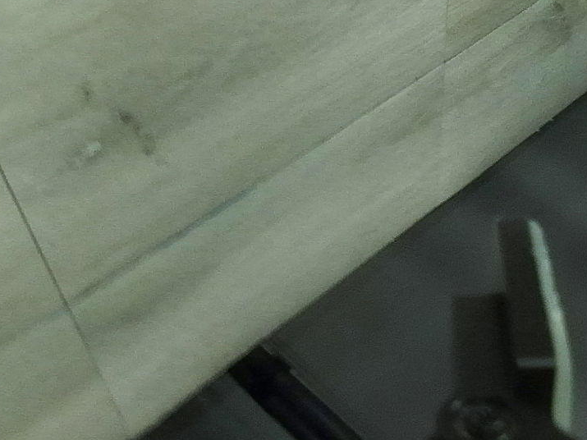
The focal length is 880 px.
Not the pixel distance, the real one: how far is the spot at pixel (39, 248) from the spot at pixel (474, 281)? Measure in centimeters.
Approx. 42.6 centimetres.

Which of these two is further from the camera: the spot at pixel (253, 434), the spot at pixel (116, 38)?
The spot at pixel (253, 434).

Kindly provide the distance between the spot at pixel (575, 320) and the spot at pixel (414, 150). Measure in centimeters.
Approx. 22.1 centimetres.

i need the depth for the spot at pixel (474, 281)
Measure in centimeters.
Approx. 78.8 centimetres.

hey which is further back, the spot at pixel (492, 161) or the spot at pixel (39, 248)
The spot at pixel (492, 161).

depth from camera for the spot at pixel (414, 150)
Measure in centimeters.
Approx. 67.2 centimetres.

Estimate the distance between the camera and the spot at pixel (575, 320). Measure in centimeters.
Approx. 74.6 centimetres.

